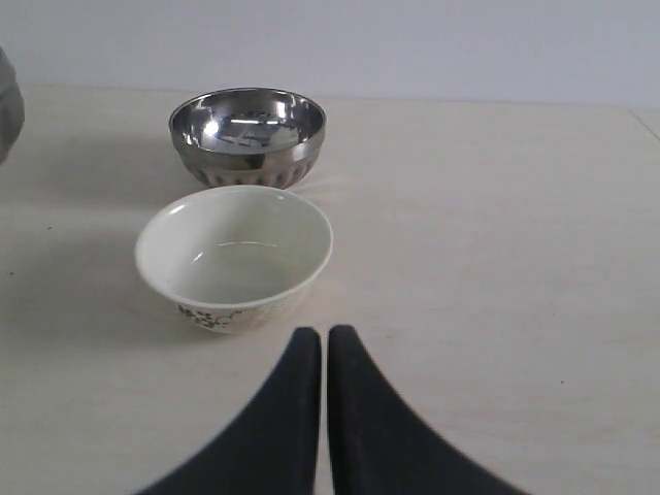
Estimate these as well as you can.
Relative to my fingers, the white bowl at (234, 254) is on my left.
Distance from the claw tips to the dimpled bowl at (248, 133) is estimated at 39.8 cm.
The estimated depth of the white bowl at (234, 254) from the camera is 39.3 cm.
